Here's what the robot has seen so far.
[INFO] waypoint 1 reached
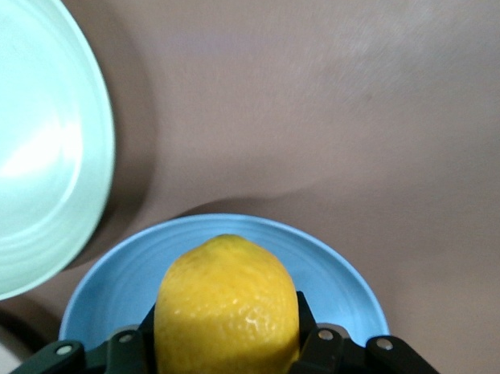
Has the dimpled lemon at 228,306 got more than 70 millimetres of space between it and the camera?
yes

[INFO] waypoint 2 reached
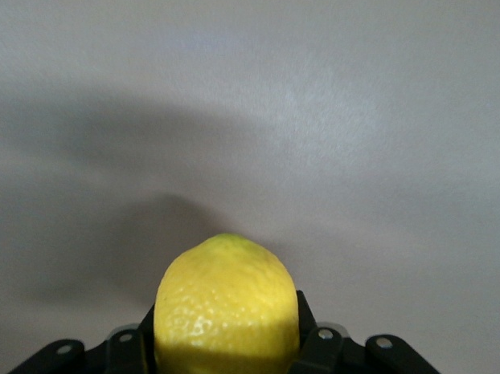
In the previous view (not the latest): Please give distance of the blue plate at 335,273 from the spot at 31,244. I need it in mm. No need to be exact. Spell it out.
one hundred ninety millimetres

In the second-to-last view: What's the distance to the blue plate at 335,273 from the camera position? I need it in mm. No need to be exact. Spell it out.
one hundred seventy-seven millimetres

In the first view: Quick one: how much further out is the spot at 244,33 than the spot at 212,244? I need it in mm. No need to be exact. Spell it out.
thirty-two millimetres

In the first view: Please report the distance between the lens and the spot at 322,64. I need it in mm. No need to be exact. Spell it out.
one hundred seventy millimetres

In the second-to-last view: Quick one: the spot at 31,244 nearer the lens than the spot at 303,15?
no

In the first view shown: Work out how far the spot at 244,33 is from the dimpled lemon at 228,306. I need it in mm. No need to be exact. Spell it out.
one hundred thirty-nine millimetres

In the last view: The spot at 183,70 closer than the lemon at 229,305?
no

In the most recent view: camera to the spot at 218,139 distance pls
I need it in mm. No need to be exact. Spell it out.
one hundred eighty-eight millimetres

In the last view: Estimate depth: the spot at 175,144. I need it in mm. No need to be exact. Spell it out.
one hundred eighty-seven millimetres

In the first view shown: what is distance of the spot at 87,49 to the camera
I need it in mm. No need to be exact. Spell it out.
one hundred sixty-six millimetres

